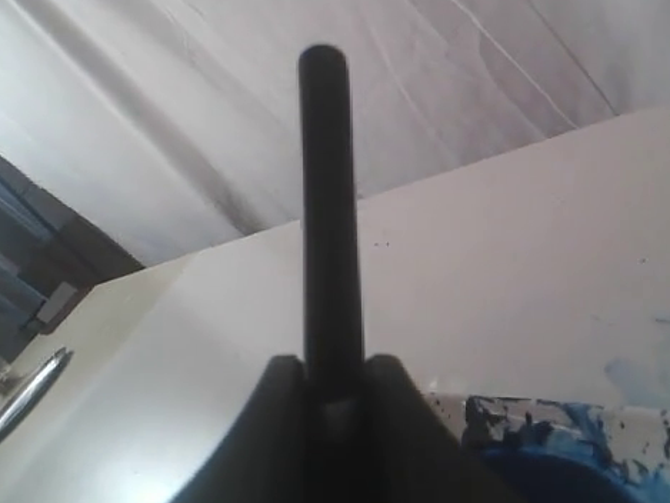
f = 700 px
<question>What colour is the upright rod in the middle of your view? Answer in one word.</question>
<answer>Black</answer>
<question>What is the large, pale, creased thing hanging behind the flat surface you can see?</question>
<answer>It looks like a sheet or curtain of fabric.</answer>
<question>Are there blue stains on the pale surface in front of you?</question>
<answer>Yes, there are blue stains on it.</answer>
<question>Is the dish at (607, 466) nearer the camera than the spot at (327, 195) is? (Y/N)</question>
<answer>N</answer>
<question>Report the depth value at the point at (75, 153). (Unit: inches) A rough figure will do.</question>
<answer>69 inches</answer>
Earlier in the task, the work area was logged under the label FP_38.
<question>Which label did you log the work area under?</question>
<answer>The work area was logged under the label FP_38.</answer>
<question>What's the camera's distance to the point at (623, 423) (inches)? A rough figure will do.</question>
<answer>10 inches</answer>
